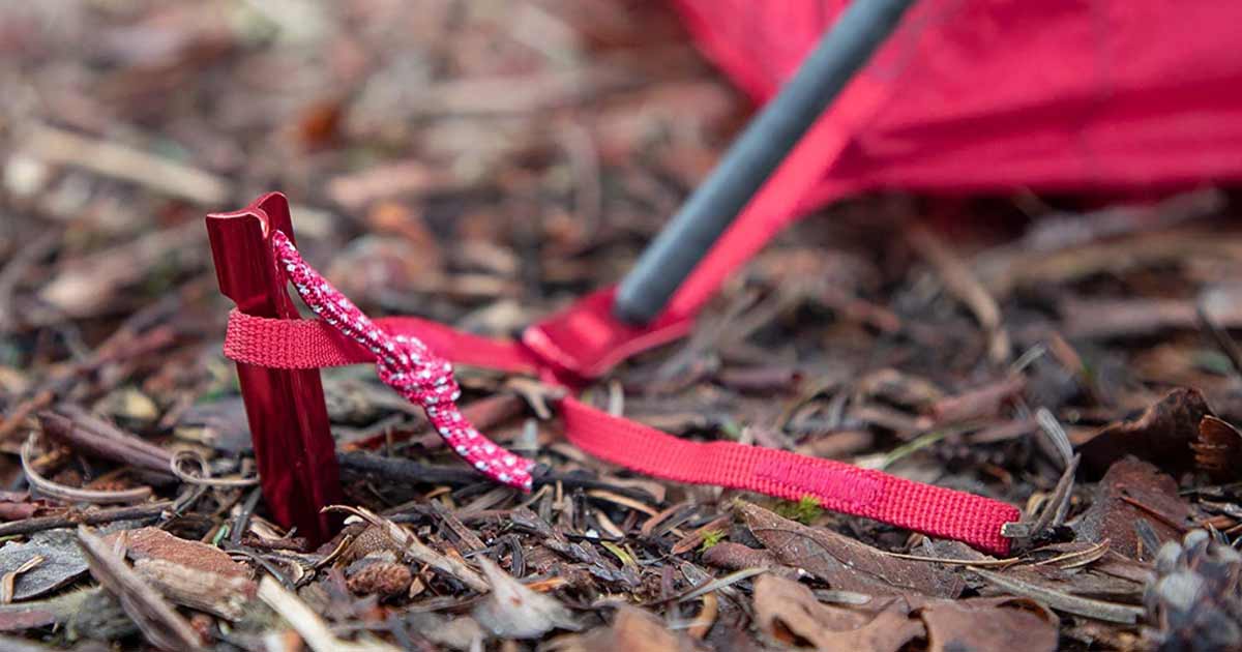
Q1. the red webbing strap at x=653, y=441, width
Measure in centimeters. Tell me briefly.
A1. About 0.9 cm, judging by the image.

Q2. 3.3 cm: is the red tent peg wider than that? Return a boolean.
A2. false

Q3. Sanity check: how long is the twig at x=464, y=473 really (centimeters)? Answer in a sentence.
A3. I'd guess 6.7 cm.

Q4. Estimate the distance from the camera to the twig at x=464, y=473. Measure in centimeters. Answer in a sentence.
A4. It's about 32.7 cm away.

